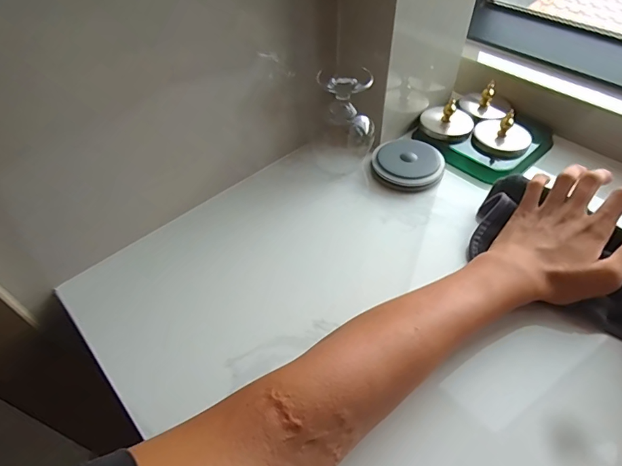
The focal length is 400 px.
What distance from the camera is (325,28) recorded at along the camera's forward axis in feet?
1.475

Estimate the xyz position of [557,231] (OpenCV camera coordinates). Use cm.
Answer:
(23.1, -0.2, 37.3)

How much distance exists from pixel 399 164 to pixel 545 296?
0.724 feet

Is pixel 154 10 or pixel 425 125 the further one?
pixel 425 125

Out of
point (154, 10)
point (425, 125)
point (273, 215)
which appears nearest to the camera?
point (154, 10)

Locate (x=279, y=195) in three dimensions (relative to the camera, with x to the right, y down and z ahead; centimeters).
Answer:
(-3.9, -4.7, 49.5)

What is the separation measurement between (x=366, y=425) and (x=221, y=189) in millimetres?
329

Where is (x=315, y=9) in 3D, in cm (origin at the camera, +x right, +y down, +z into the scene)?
(0.5, -24.3, 43.2)

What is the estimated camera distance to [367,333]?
0.283m

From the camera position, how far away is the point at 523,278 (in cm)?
34.0

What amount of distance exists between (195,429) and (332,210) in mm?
297

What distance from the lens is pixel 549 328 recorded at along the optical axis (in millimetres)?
355

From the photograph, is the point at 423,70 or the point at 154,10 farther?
the point at 423,70

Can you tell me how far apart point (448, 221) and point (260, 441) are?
12.47 inches

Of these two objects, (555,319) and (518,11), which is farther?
(518,11)

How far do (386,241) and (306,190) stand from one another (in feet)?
0.388

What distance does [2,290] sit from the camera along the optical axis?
1.299 ft

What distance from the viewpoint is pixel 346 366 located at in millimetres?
256

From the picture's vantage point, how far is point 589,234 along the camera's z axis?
365 mm

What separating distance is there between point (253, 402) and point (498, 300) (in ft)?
0.692

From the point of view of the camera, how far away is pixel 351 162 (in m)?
0.508

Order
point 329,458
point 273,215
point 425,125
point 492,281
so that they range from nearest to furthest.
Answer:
1. point 329,458
2. point 492,281
3. point 273,215
4. point 425,125

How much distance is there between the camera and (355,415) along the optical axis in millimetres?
253
